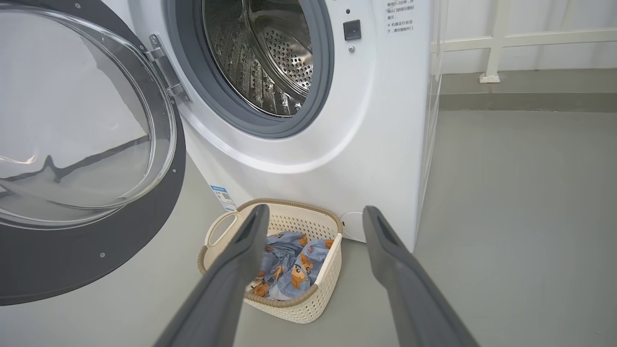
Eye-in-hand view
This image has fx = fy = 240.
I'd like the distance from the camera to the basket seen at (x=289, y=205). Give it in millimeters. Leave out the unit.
571
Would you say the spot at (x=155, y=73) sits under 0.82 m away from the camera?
yes
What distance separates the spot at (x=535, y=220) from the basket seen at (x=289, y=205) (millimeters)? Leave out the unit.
557
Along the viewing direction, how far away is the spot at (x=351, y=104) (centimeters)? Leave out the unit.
37
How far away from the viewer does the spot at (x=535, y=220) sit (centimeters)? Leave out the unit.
52
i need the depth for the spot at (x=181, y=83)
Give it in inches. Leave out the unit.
19
